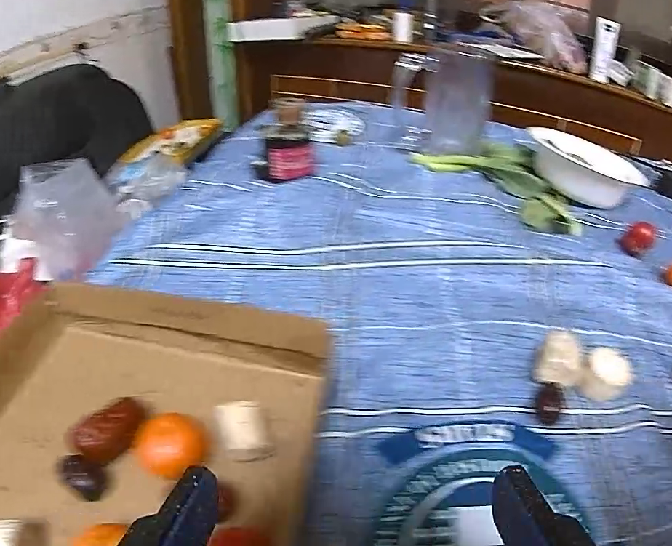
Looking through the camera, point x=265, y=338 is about 0.250 m away.
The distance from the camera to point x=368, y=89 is 1.094 m.
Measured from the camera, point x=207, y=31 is 1.344 m away.
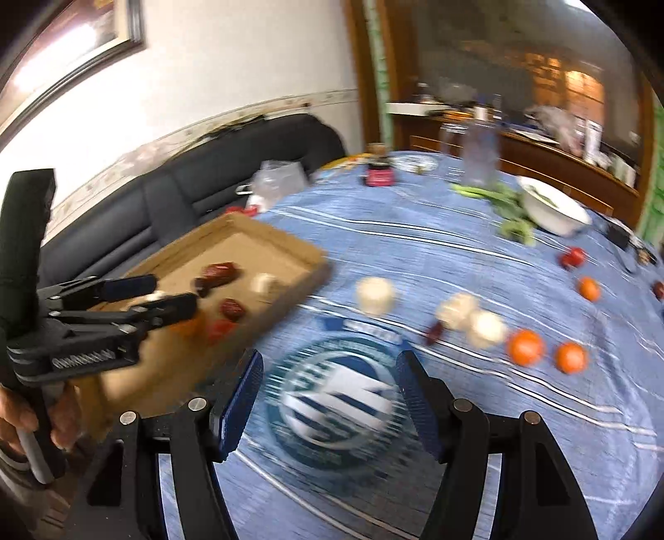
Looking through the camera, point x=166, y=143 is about 0.919 m away.
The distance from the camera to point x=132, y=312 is 0.109 m.
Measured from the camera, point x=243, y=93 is 1.019 m away.
